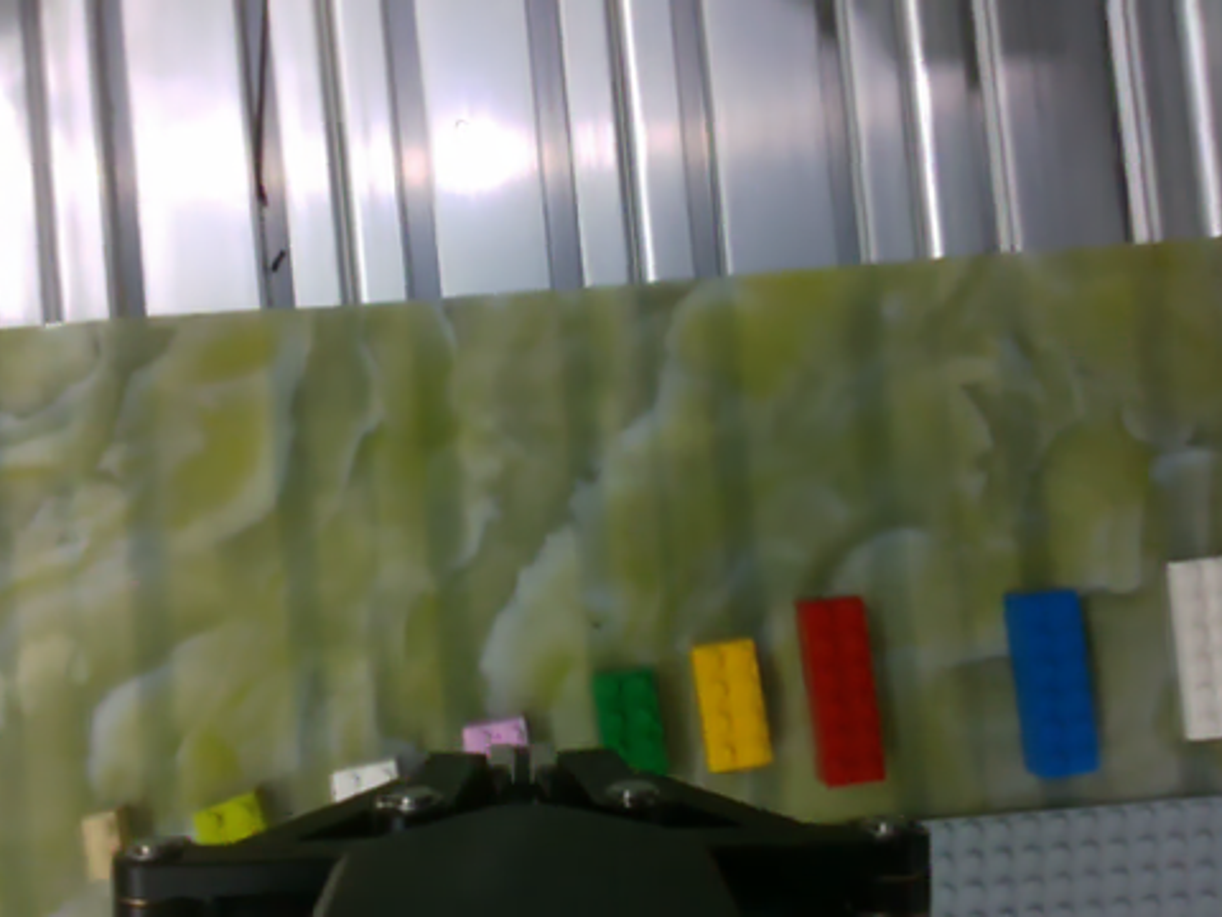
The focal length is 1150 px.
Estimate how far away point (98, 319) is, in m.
0.311
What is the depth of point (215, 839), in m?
0.296
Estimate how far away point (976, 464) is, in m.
0.316
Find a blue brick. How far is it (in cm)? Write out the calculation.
Pixel: (1042, 612)
Endpoints: (1040, 593), (1066, 775)
Size in the image = sqrt((1066 - 1040)^2 + (775 - 593)^2) = 184 px
True size ≈ 4.8 cm
Depth = focal length * true size / size in the image = 1150 * 4.8 / 184 = 30.0 cm
